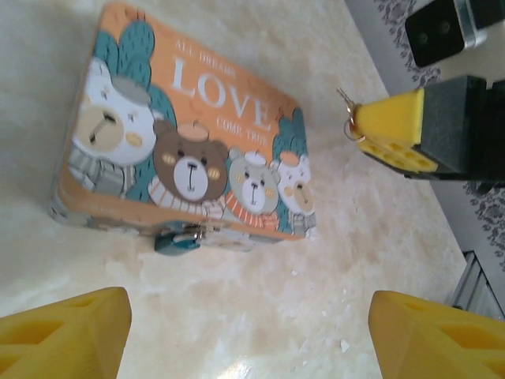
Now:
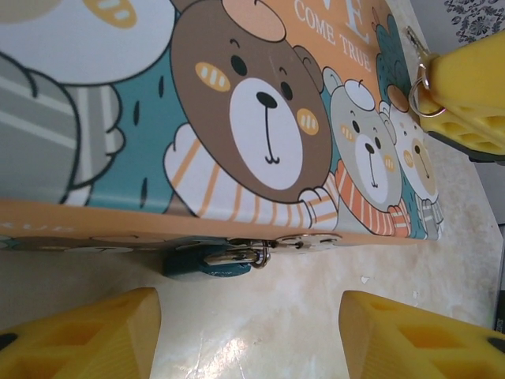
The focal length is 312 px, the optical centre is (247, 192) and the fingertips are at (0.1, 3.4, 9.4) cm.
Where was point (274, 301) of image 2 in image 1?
[218, 273]
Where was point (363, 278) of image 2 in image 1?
[293, 271]
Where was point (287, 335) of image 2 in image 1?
[226, 295]
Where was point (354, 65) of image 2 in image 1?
[254, 144]
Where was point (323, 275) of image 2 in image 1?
[258, 264]
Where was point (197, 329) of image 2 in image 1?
[166, 280]
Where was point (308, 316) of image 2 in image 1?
[243, 287]
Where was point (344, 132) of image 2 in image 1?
[237, 177]
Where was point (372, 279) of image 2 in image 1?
[302, 273]
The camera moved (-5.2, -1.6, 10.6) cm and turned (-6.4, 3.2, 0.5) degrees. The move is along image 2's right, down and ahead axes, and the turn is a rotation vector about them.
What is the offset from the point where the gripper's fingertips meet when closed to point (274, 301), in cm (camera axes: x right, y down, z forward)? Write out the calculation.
Match in image 1: (218, 273)
Lens distortion: small
Without the rotation = (218, 273) rotated by (6.4, -3.2, -0.5) degrees = (202, 237)
Parallax in x = 202 - 274 = -72 px
Pixels from centre = 202 - 247 = -45 px
Depth = (focal length * move right - pixels from centre * move ahead) / parallax = (312 * (-5.2) - (-45) * 10.6) / (-72) = (-1622.4 - (-477)) / (-72) = -1145.4 / (-72) = 15.9 cm
Right of the camera = (x - centre x) * depth / focal length = (274 - 247) * 15.9 / 312 = 1.4 cm
Down from the camera = (y - centre y) * depth / focal length = (301 - 192) * 15.9 / 312 = 5.6 cm
Offset = (right, down, depth) - fingertips = (1.4, 5.6, 15.9) - (0.1, 3.4, 9.4) = (1.3, 2.2, 6.5) cm
Between the fingers? no
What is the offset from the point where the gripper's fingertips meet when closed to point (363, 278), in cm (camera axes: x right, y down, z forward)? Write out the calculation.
Match in image 1: (293, 271)
Lens distortion: small
Without the rotation = (293, 271) rotated by (6.4, -3.2, -0.5) degrees = (275, 234)
Parallax in x = 275 - 363 = -88 px
Pixels from centre = 275 - 247 = 28 px
Depth = (focal length * move right - pixels from centre * move ahead) / parallax = (312 * (-5.2) - 28 * 10.6) / (-88) = (-1622.4 - 296.8) / (-88) = -1919.2 / (-88) = 21.8 cm
Right of the camera = (x - centre x) * depth / focal length = (363 - 247) * 21.8 / 312 = 8.1 cm
Down from the camera = (y - centre y) * depth / focal length = (278 - 192) * 21.8 / 312 = 6.0 cm
Offset = (right, down, depth) - fingertips = (8.1, 6.0, 21.8) - (0.1, 3.4, 9.4) = (8.0, 2.6, 12.4) cm
Between the fingers? no
